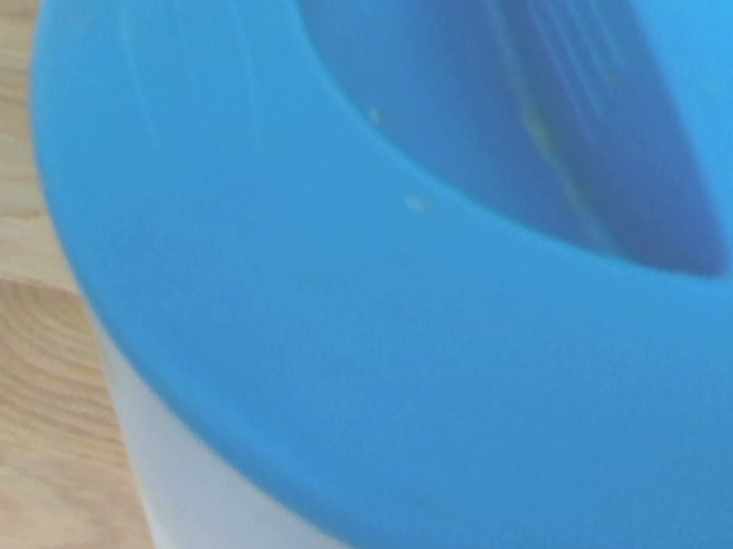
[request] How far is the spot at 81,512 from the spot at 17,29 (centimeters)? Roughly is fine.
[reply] About 17 centimeters
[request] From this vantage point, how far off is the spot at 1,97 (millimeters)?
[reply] About 431 millimeters
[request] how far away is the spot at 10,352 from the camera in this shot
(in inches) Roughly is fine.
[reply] About 15 inches
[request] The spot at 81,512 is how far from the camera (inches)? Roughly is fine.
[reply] About 14 inches
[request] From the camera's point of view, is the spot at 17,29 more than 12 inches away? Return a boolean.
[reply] True
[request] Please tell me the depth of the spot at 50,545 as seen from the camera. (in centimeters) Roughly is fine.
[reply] About 35 centimeters
